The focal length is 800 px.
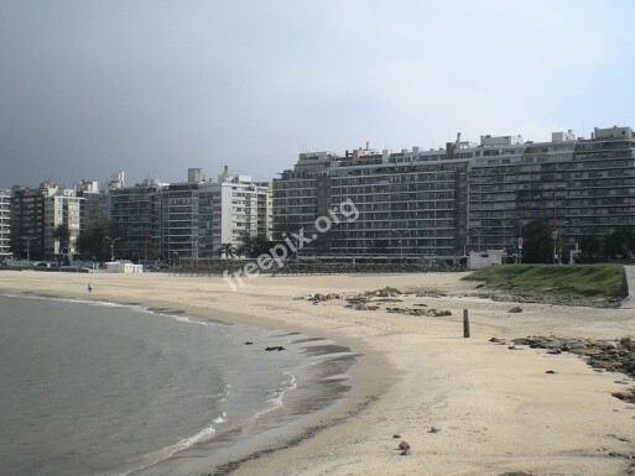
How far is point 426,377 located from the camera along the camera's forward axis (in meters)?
19.5

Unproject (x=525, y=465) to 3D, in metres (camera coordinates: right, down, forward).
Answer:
(2.64, 2.89, 9.95)

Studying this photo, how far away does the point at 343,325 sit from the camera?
37.1 metres

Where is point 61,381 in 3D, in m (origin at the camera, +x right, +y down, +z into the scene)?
(-7.05, 3.96, 21.90)

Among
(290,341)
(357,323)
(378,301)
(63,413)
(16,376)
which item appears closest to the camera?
(63,413)

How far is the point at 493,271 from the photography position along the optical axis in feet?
251

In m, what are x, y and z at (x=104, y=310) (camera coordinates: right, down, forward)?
(-14.24, 4.91, 53.49)

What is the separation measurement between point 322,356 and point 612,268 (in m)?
33.3

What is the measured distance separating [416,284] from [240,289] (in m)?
17.2

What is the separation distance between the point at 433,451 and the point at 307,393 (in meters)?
7.74

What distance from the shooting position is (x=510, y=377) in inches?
712

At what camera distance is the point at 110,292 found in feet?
250

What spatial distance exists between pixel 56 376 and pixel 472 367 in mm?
11825

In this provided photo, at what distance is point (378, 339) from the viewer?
30254 millimetres

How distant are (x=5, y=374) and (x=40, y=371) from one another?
3.23 ft

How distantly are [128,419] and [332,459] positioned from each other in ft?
20.5

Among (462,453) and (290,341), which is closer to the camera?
(462,453)

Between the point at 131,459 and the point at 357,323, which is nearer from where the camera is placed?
the point at 131,459

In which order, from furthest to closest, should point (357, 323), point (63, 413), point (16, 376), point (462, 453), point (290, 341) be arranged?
point (357, 323) > point (290, 341) > point (16, 376) > point (63, 413) > point (462, 453)

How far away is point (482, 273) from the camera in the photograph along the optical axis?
77941 mm

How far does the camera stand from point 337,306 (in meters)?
50.3

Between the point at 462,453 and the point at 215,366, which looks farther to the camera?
the point at 215,366

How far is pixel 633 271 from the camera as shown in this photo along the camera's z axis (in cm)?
5074
